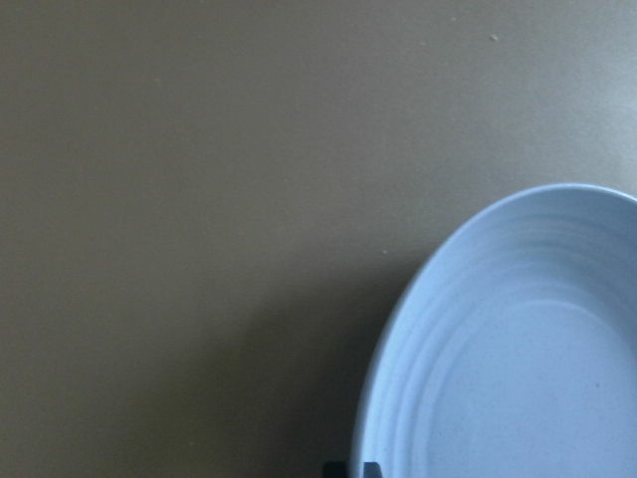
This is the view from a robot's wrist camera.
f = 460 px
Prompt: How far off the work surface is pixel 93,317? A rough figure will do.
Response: approximately 0 centimeters

